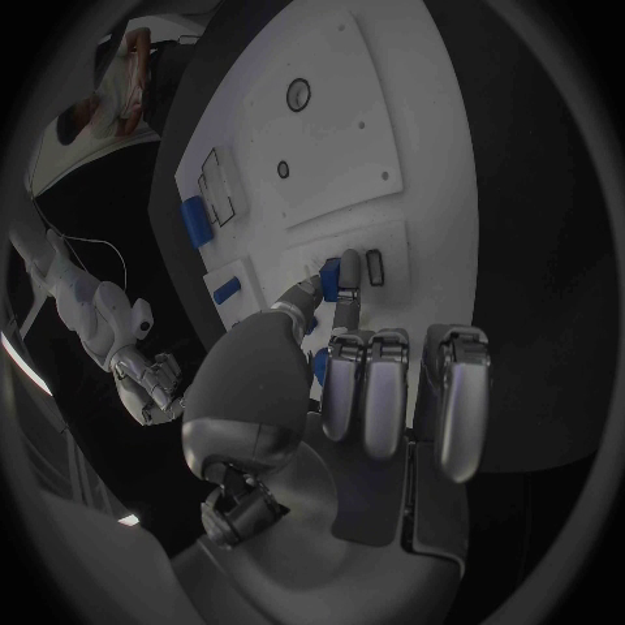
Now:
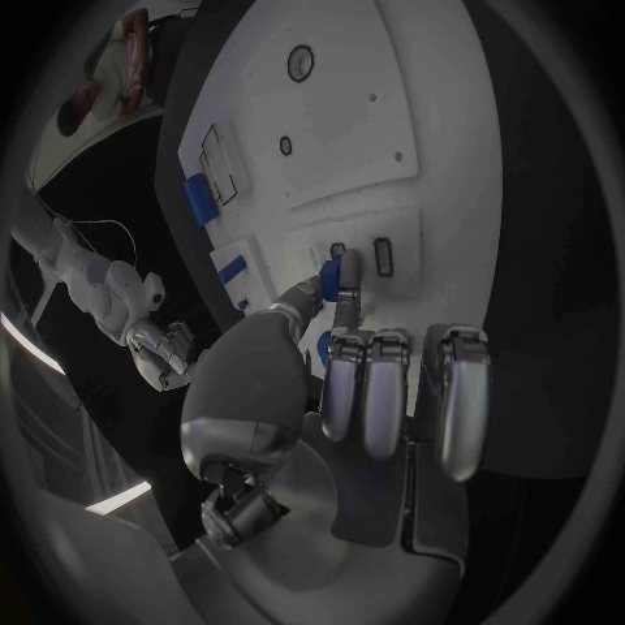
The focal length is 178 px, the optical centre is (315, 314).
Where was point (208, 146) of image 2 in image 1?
[208, 169]
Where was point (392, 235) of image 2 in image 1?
[382, 246]
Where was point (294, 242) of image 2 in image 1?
[290, 261]
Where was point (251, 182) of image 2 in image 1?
[248, 205]
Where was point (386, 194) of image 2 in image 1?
[375, 210]
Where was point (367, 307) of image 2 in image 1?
[362, 317]
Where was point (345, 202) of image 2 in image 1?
[338, 220]
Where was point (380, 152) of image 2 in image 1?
[369, 173]
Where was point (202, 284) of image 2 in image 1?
[193, 309]
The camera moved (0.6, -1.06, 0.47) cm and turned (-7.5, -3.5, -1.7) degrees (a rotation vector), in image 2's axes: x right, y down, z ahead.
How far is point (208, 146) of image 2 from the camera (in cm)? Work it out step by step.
Match in image 1: (208, 169)
Lens distortion: too large to triangulate
Estimated depth ≈ 13.2 cm
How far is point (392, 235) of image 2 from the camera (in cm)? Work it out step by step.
Match in image 1: (382, 246)
Lens distortion: too large to triangulate
Estimated depth ≈ 9.9 cm
